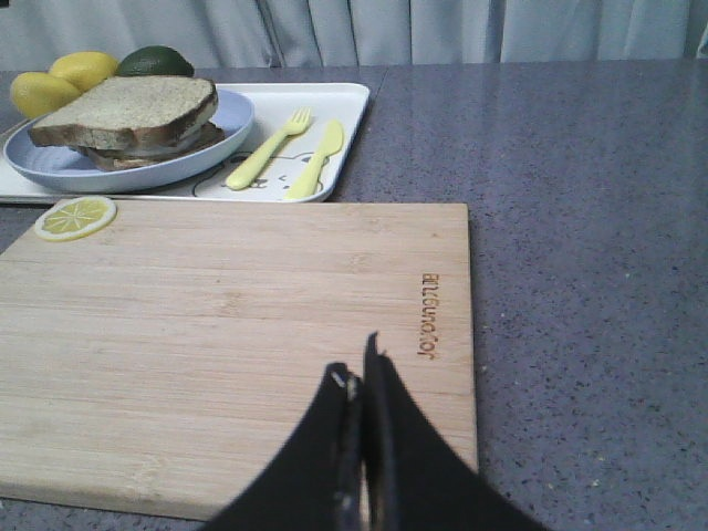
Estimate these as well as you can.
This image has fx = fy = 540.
If I'm looking through this camera, how far away is point (399, 136) in inches?
=> Approx. 21.3 in.
Out of point (550, 64) and point (414, 367), which one is the farther away?
=> Point (550, 64).
What distance is there between point (414, 367) and point (667, 219) in inches?
=> Approx. 9.5 in.
Find the depth of point (142, 127). Give it in inches.
=> Approx. 17.6 in.
Estimate depth: point (667, 219). Give it in inches.
=> Approx. 15.5 in.
From where this photo was taken, how far away is point (206, 462) in inches?
=> Approx. 9.6 in.
